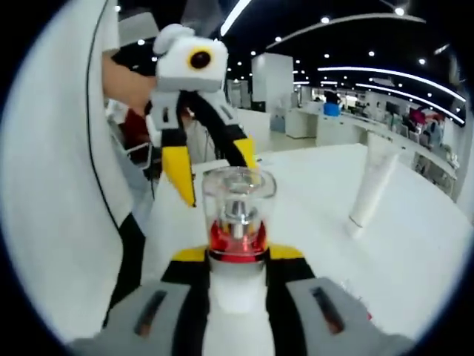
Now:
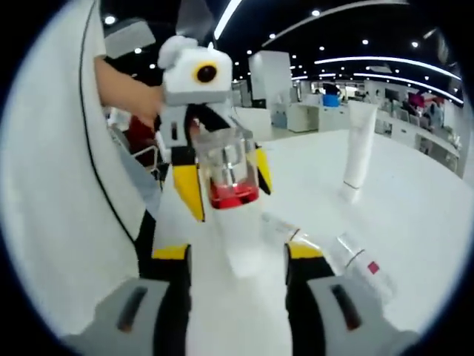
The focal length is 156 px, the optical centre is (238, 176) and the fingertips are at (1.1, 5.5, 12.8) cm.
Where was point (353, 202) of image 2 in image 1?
[356, 237]
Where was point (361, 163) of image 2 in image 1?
[371, 201]
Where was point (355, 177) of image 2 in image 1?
[362, 214]
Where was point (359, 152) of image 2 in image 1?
[372, 189]
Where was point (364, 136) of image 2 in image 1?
[381, 174]
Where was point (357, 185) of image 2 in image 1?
[362, 222]
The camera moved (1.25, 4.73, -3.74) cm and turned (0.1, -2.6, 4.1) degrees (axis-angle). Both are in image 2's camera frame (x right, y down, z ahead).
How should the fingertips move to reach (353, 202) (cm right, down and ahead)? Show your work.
Same point in image 1: (356, 237)
Lens distortion: too large to triangulate
Depth ≈ 24.2 cm
Right of the camera ≈ 22.8 cm
Down from the camera ≈ 5.0 cm
From the fingertips = (right, down, depth) - fingertips = (22.8, 5.0, 24.2) - (1.1, 5.5, 12.8) = (21.7, -0.5, 11.4) cm
Would closing now pinch that exact spot? no
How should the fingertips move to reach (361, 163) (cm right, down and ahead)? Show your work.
Same point in image 1: (371, 201)
Lens distortion: too large to triangulate
Depth ≈ 20.5 cm
Right of the camera ≈ 21.2 cm
Down from the camera ≈ -2.3 cm
From the fingertips = (right, down, depth) - fingertips = (21.2, -2.3, 20.5) - (1.1, 5.5, 12.8) = (20.1, -7.8, 7.7) cm
Would closing now pinch that exact spot? no
